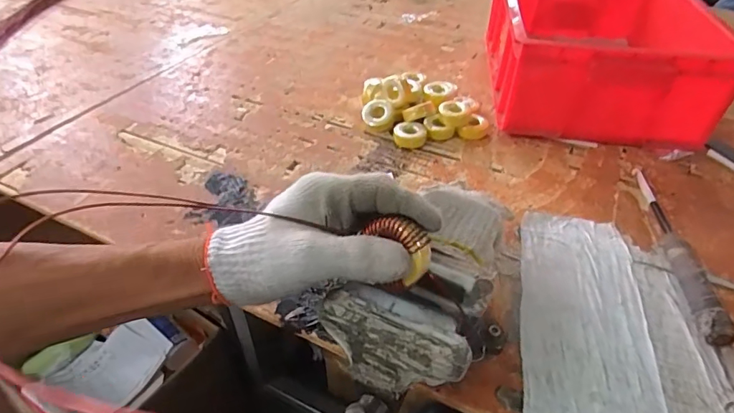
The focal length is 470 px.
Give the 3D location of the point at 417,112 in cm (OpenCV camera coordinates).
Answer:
(7.7, -14.3, 70.7)

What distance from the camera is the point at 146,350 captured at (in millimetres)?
951

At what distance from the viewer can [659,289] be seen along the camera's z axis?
49.4 cm

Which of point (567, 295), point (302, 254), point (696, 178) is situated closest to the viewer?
point (302, 254)

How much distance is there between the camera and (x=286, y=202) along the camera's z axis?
0.332 meters

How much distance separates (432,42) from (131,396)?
93.6 cm

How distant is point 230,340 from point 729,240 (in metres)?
0.882

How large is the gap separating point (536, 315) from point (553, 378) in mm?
68

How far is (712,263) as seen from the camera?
52.5cm

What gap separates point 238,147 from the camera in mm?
698

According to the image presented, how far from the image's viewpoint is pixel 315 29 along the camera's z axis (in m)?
1.040

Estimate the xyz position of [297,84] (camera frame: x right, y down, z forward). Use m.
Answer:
(-0.128, -0.224, 0.854)

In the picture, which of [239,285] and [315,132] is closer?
[239,285]

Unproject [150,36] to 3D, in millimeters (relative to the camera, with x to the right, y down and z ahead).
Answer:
(-483, -381, 1041)

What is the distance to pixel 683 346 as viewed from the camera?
1.449 feet

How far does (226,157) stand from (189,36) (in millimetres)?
505

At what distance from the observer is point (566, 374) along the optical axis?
0.419 meters

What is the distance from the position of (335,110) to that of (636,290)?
508mm

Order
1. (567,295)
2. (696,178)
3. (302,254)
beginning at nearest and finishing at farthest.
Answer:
(302,254), (567,295), (696,178)

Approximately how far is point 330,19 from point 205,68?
336mm

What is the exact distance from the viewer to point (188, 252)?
325 millimetres

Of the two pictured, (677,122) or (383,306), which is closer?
(383,306)

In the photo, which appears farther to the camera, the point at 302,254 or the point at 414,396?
the point at 414,396
